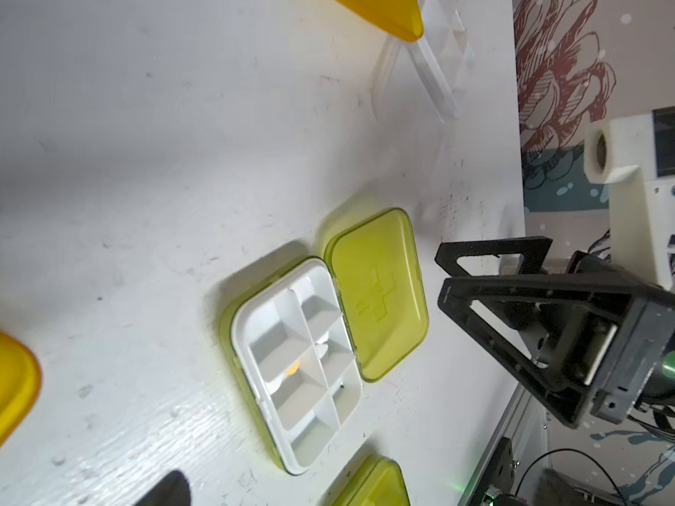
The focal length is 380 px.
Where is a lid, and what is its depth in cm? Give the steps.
Location: (369, 256)
Edges: (362, 222), (404, 357)
Size in pixels = sqrt((404 - 362)^2 + (357 - 222)^2) = 141 px
Real size ≈ 10.2 cm
Distance from the camera = focal length * real size / size in pixels = 380 * 10.2 / 141 = 27.5 cm
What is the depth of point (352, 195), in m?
0.245
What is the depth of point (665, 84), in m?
0.436
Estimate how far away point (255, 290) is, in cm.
19.1
